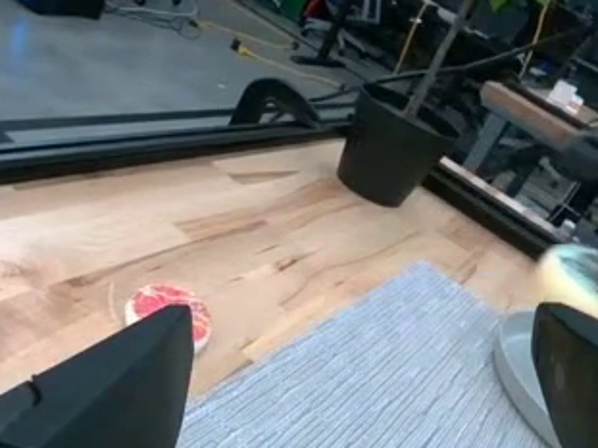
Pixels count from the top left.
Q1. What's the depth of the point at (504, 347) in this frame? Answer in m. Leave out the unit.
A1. 0.49

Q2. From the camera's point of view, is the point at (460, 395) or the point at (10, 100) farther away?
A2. point at (10, 100)

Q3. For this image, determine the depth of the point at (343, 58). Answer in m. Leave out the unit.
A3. 4.40

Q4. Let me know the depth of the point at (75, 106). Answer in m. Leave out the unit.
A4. 2.75

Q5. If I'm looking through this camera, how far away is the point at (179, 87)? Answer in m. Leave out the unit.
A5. 3.55

